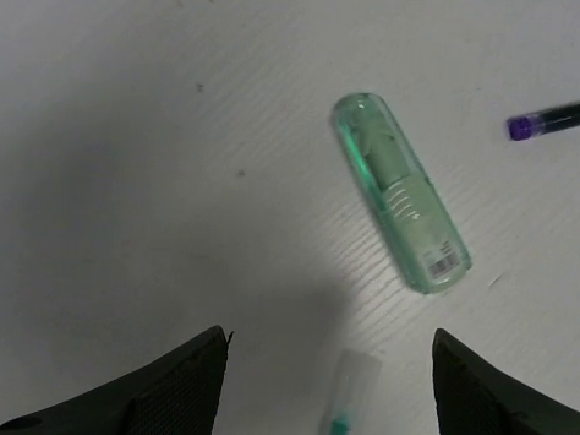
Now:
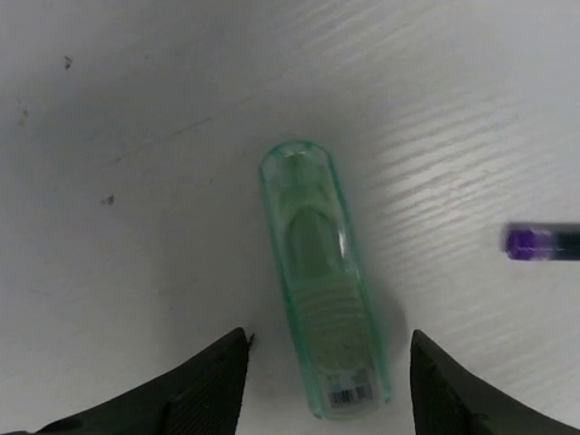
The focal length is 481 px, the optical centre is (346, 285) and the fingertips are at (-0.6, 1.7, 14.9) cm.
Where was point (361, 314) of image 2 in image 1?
[433, 201]
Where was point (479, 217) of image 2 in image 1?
[486, 120]
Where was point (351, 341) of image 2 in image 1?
[432, 222]
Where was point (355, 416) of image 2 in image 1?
[451, 281]
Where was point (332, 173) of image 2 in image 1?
[385, 107]
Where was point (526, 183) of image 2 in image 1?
[509, 89]
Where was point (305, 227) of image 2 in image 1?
[379, 148]
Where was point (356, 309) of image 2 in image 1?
[428, 198]
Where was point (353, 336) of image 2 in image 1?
[432, 218]
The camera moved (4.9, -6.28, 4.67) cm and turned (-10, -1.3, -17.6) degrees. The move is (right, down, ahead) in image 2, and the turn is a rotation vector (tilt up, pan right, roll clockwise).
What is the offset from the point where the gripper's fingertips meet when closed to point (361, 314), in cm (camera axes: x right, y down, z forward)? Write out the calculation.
Match in image 1: (433, 201)
Lens distortion: small
Without the rotation = (433, 201) rotated by (10, 1.3, 17.6) degrees = (484, 146)
Disparity in y = 146 − 314 = -168 px
Pixels from centre = 146 − 285 = -139 px
Depth = (focal length × move down − pixels from centre × move ahead) ÷ disparity = (481 × (-6.28) − (-139) × 4.67) ÷ (-168) = (-3020.68 − (-649.13)) ÷ (-168) = -2371.55 ÷ (-168) = 14.1 cm
Right of the camera = (x − centre x) × depth ÷ focal length = (361 − 346) × 14.1 ÷ 481 = 0.4 cm
Down from the camera = (y − centre y) × depth ÷ focal length = (314 − 285) × 14.1 ÷ 481 = 0.9 cm
From the fingertips = (right, down, depth) − fingertips = (0.4, 0.9, 14.1) − (-0.6, 1.7, 14.9) = (1.0, -0.8, -0.8) cm
Would closing now pinch that exact spot? maybe
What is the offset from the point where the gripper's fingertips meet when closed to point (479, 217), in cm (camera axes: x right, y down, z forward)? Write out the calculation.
Match in image 1: (486, 120)
Lens distortion: small
Without the rotation = (486, 120) rotated by (10, 1.3, 17.6) degrees = (569, 77)
Disparity in y = 77 − 217 = -140 px
Pixels from centre = 77 − 285 = -208 px
Depth = (focal length × move down − pixels from centre × move ahead) ÷ disparity = (481 × (-6.28) − (-208) × 4.67) ÷ (-140) = (-3020.68 − (-971.36)) ÷ (-140) = -2049.32 ÷ (-140) = 14.6 cm
Right of the camera = (x − centre x) × depth ÷ focal length = (479 − 346) × 14.6 ÷ 481 = 4.0 cm
Down from the camera = (y − centre y) × depth ÷ focal length = (217 − 285) × 14.6 ÷ 481 = -2.1 cm
From the fingertips = (right, down, depth) − fingertips = (4.0, -2.1, 14.6) − (-0.6, 1.7, 14.9) = (4.6, -3.8, -0.3) cm
Would closing now pinch that exact spot? no
